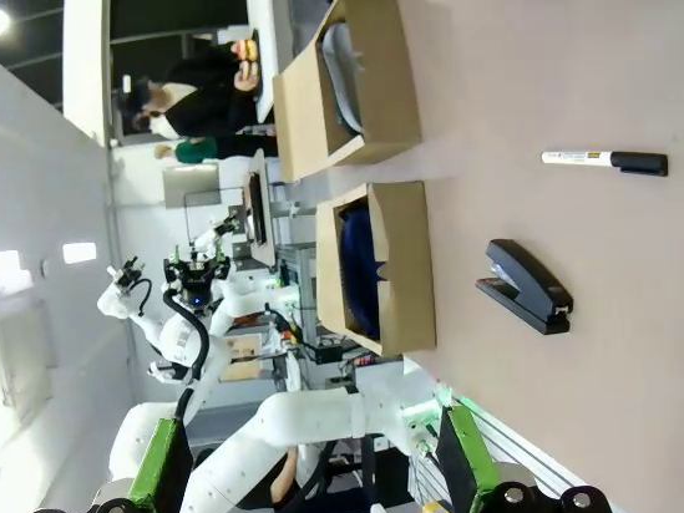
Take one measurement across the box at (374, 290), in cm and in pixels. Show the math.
Physical span ≈ 24.0 cm
Edges: (369, 184), (378, 353)
Apparent span = √((378 - 369)² + (353 - 184)²) = 169 px
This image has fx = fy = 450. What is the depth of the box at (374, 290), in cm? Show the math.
Depth = focal length × physical span / apparent span = 450 × 24.0 / 169 = 63.9 cm
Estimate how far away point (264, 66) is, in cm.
175.4
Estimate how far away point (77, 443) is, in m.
3.205
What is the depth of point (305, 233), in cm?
279.4
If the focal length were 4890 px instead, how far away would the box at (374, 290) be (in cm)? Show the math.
Depth = focal length × physical span / apparent span = 4890 × 24.0 / 169 = 694.4 cm
